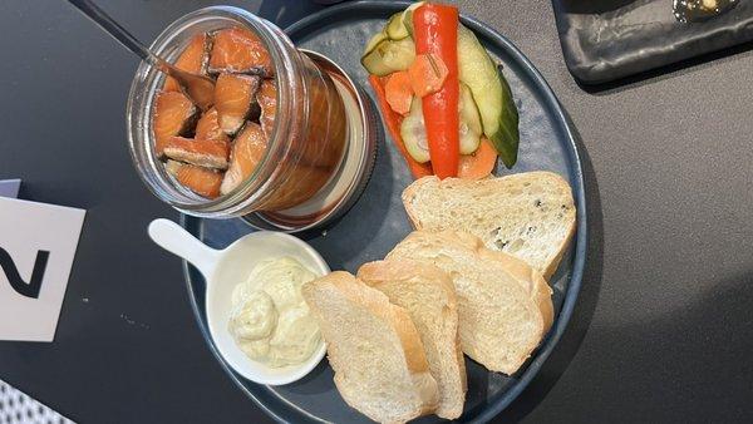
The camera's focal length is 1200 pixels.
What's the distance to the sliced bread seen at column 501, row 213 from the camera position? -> Maybe 67.2 centimeters.
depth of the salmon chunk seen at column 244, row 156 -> Maybe 62.9 centimeters.
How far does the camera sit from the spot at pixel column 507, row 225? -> Roughly 67.5 centimeters.
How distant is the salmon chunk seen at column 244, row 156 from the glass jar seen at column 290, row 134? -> approx 2.8 centimeters
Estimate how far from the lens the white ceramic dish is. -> It's about 71.3 centimeters away.
